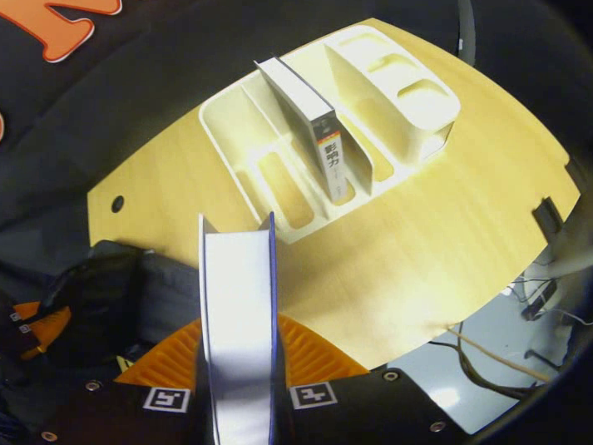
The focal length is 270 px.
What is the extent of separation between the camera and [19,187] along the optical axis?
1.493ft

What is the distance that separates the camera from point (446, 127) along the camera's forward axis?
1.076ft

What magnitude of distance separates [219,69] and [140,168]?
373 mm

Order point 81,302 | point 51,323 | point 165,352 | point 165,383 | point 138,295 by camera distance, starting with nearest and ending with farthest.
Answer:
point 165,383 → point 165,352 → point 51,323 → point 81,302 → point 138,295

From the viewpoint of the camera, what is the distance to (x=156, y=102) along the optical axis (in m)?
0.525

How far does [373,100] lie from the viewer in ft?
1.194

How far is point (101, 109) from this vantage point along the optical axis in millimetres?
438

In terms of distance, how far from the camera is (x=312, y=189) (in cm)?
47.2

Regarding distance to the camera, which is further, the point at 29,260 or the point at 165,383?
the point at 29,260

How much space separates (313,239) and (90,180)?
2.313 feet

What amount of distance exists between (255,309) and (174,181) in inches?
21.76

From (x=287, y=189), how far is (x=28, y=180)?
0.723 meters

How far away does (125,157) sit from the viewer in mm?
648

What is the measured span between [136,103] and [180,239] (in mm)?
385

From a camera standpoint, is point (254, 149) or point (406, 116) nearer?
point (406, 116)

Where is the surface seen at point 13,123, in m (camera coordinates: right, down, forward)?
(-0.592, -0.243, 0.291)

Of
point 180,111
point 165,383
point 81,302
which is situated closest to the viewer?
point 165,383

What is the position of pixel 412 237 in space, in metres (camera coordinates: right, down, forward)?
(0.190, 0.029, 0.405)

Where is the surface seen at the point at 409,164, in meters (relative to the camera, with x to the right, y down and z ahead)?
(0.194, -0.104, 0.414)

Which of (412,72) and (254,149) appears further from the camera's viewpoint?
(254,149)

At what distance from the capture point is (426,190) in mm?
416

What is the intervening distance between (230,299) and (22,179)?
2.610 feet

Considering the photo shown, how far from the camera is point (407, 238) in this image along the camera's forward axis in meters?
0.407
